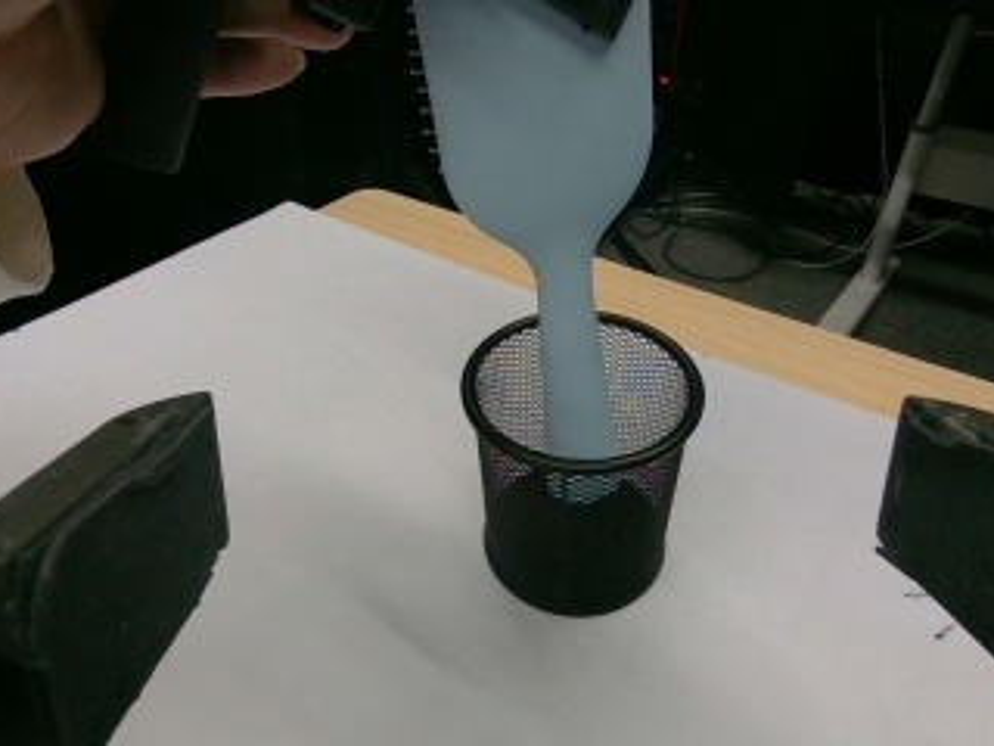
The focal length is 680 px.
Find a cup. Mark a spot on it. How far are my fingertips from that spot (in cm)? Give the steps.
Where the fingertips would meet: pixel (542, 411), depth ≈ 11.2 cm
Cup: pixel (576, 508), depth ≈ 23.9 cm
Forward = object depth - fingertip depth = 23.9 - 11.2 = 12.7 cm
Right of the fingertips ≈ 2.2 cm
Down from the fingertips ≈ 4.2 cm
Distance = √(forward² + right² + down²) = √(12.7² + 2.2² + 4.2²) = 13.6 cm
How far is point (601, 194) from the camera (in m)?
0.22
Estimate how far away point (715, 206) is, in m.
1.97
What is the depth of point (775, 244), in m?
1.78
